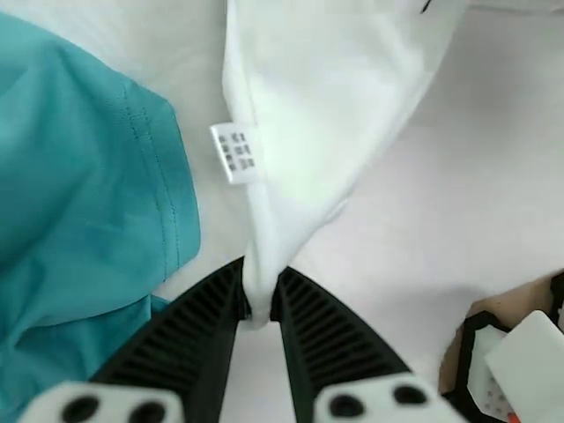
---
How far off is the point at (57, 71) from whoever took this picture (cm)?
16.9

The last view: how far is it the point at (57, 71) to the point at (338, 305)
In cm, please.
15.2

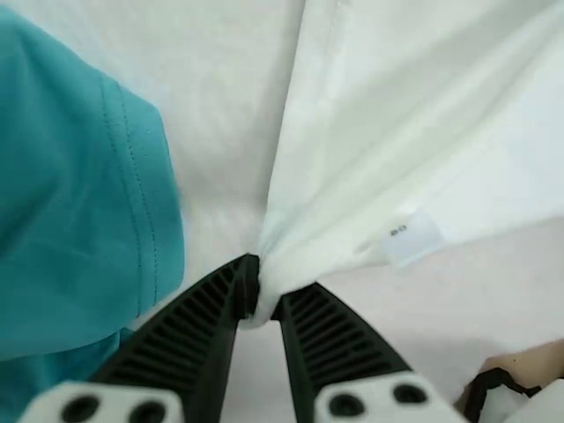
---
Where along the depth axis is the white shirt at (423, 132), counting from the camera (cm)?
15.6

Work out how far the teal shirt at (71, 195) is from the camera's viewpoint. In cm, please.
16.6

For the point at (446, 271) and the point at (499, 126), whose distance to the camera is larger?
point at (446, 271)

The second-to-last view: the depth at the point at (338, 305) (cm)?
10.5

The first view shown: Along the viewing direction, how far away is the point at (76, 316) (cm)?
20.4

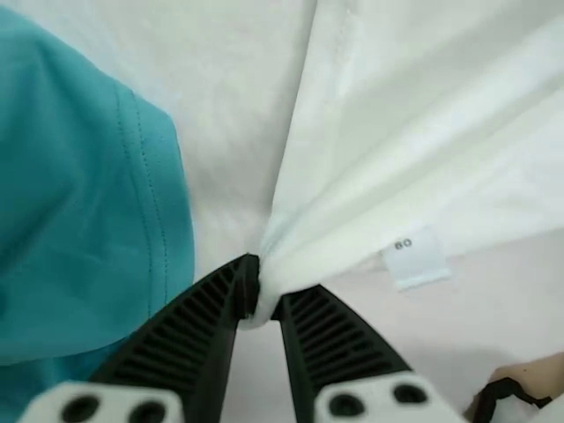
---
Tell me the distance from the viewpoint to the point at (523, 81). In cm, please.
15.2

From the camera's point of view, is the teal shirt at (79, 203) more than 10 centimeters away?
Yes.

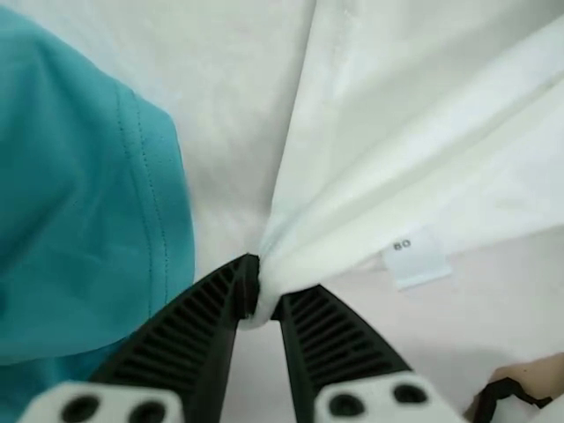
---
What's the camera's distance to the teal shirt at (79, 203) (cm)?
16.8

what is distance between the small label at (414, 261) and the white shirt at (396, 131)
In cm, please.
6.1

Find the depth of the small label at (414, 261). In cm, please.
18.0

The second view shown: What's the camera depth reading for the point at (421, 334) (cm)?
20.4

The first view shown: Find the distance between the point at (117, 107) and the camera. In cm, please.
18.1

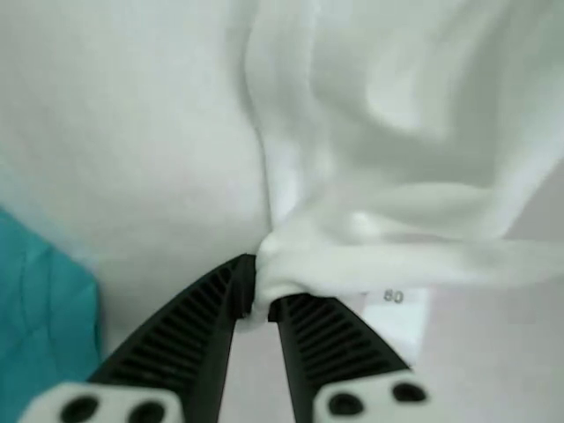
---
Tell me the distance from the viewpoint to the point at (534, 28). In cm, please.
10.4

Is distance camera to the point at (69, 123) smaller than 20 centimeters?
Yes.

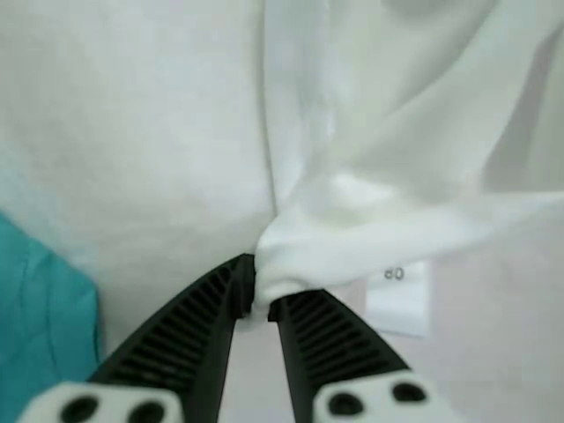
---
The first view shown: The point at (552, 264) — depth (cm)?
22.6

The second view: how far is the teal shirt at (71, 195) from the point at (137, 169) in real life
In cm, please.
3.2

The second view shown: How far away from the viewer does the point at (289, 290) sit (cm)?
11.5

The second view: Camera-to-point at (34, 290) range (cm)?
17.2

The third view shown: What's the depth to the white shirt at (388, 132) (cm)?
15.9

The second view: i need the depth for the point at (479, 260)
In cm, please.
18.7

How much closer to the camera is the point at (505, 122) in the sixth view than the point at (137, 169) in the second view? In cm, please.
5.0

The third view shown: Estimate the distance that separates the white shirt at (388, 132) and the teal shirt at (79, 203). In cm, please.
13.1

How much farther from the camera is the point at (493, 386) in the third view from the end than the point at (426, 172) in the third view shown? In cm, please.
5.6

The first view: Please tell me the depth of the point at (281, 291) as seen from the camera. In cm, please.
11.6

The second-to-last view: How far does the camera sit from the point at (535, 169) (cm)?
11.0

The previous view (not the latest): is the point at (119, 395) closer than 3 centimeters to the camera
No.

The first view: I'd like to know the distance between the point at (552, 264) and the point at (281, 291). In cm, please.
18.9

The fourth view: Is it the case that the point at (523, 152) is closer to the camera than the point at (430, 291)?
Yes.

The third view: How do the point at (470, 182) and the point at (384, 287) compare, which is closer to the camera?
point at (470, 182)

